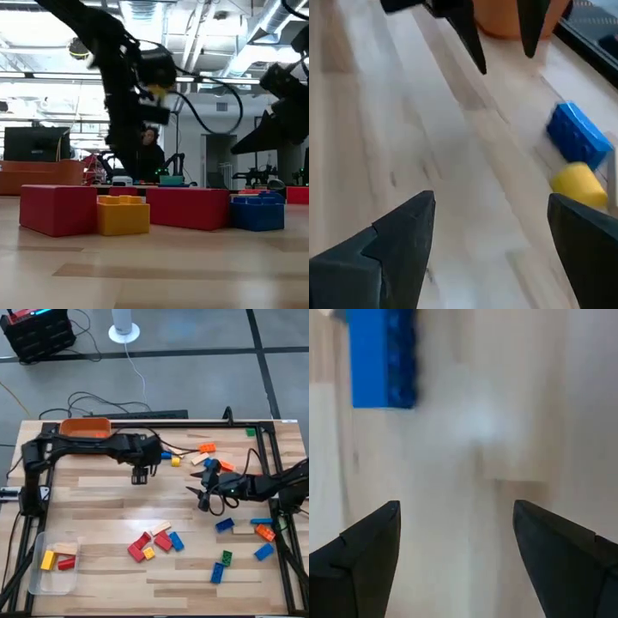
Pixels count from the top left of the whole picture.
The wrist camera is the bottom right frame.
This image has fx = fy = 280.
Query: To aim at the blue block near (383, 356), where should the TCP go, across and up or down?
Result: 3.2 cm left and 5.9 cm up, then it's aligned.
Query: How much approach distance remains between the fingertips and the blue block near (383, 356)?
Result: Approx. 3.9 cm.
